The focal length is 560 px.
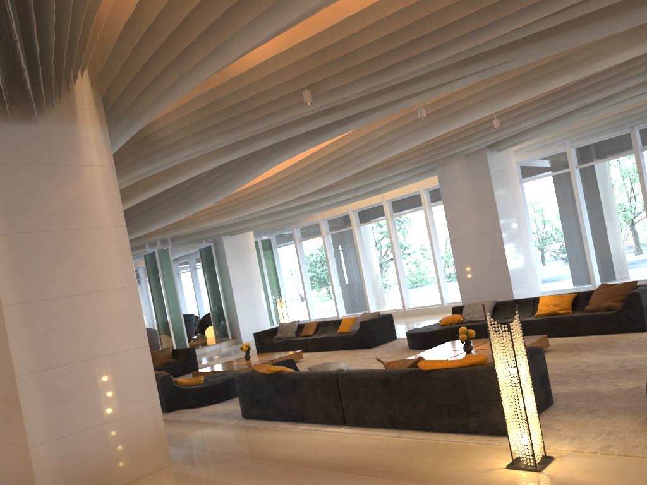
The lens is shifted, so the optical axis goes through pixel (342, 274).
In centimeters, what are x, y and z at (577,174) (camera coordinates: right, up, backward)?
(540, 231, -1288)

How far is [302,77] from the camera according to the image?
239 inches

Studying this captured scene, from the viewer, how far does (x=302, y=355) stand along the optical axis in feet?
37.3

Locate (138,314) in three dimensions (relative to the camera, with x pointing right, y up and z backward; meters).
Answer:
(-2.08, -0.41, -5.71)

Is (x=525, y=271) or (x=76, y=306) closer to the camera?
(x=76, y=306)

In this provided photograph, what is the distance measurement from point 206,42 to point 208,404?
5.57 m

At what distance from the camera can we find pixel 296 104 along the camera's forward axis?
6442 mm

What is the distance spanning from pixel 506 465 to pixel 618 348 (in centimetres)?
386

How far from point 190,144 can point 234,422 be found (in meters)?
3.60

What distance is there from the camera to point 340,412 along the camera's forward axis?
5.90 meters

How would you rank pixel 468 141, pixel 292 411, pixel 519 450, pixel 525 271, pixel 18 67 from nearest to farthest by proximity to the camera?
pixel 519 450 < pixel 18 67 < pixel 292 411 < pixel 468 141 < pixel 525 271

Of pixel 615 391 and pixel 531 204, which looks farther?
pixel 531 204

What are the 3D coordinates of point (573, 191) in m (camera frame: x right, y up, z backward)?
(5.37, 1.95, -13.06)

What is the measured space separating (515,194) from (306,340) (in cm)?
560

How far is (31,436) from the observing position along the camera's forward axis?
4.87 meters

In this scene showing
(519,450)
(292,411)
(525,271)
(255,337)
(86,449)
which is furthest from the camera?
(255,337)

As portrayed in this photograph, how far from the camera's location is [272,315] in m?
19.7

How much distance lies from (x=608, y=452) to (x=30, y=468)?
4.72 meters

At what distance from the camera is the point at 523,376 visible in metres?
3.95

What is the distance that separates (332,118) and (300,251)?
494 inches

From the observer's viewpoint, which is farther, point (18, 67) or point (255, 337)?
point (255, 337)

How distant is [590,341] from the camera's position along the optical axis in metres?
7.89

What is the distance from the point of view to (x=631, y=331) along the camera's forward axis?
789 centimetres
